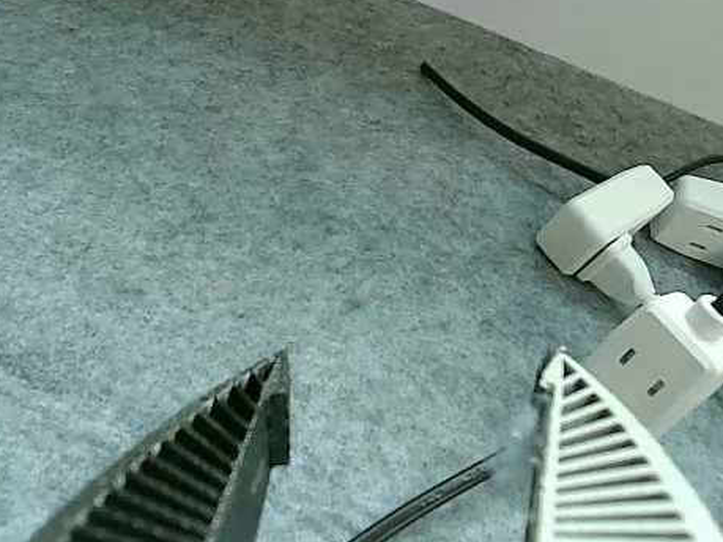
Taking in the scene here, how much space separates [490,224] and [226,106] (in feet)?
0.400

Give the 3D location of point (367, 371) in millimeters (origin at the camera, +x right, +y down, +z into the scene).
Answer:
(2, 33, 232)

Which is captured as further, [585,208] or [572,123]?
[572,123]

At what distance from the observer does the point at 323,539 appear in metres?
0.193

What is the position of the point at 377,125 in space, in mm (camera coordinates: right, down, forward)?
(7, -66, 321)

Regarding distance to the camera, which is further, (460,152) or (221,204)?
(460,152)

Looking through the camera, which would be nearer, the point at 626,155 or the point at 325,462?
the point at 325,462

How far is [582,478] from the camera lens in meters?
0.096

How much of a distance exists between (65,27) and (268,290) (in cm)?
16.1

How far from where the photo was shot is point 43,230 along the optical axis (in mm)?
233

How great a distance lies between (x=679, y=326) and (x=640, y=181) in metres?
0.099

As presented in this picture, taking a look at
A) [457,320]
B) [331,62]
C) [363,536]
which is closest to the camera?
[363,536]

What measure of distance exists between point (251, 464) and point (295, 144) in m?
0.207

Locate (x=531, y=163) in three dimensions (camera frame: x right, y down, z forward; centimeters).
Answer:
(7.9, -5.0, 33.4)

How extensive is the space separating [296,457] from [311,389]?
24 mm

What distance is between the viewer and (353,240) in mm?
269

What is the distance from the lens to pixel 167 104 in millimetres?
291

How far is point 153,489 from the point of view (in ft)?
0.307

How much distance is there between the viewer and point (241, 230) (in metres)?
0.257

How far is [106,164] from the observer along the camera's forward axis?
0.260 m

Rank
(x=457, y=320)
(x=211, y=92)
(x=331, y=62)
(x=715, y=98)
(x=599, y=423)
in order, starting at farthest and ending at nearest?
(x=715, y=98) → (x=331, y=62) → (x=211, y=92) → (x=457, y=320) → (x=599, y=423)

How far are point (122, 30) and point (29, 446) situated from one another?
201mm

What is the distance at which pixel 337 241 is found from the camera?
26.6 centimetres
